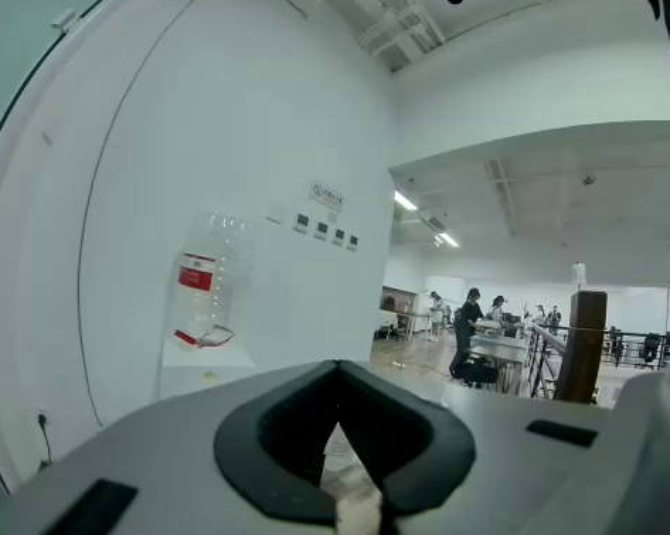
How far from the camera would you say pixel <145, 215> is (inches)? 24.0 in
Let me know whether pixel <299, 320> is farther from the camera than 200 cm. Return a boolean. false
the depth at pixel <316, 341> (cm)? 115.8 cm
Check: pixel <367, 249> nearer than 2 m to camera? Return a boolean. true
